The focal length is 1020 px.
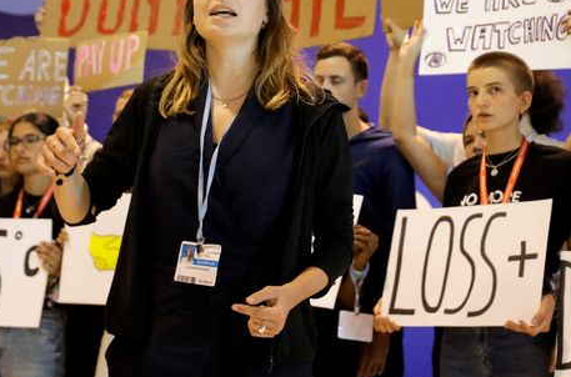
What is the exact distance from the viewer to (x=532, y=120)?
387 cm

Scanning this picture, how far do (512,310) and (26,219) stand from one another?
1939 millimetres

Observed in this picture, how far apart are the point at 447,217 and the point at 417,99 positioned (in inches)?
78.9

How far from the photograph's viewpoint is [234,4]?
2.02 m

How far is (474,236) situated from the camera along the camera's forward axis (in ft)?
10.2

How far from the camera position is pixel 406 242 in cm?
327

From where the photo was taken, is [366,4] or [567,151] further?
[366,4]

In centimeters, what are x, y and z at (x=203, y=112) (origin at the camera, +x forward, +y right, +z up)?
(196, -16, 14)

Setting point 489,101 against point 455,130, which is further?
point 455,130

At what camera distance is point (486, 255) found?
307 centimetres

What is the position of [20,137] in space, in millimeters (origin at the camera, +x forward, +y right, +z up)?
(4134, -1067, 204)

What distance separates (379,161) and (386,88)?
307 mm

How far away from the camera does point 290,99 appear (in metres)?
2.01

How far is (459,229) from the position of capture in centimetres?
315

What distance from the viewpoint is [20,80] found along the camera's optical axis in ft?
15.3

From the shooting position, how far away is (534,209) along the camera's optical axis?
2990mm

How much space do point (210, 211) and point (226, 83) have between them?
1.08ft

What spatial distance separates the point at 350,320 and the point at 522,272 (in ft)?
2.38

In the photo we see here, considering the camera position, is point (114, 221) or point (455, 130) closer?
point (114, 221)

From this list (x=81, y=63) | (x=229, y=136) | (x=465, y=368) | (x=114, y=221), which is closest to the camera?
(x=229, y=136)

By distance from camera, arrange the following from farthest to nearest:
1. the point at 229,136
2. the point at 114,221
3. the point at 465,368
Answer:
1. the point at 114,221
2. the point at 465,368
3. the point at 229,136

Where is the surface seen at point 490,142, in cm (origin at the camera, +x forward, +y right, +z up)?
(333, 67, 15)

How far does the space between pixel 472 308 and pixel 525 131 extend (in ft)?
3.30
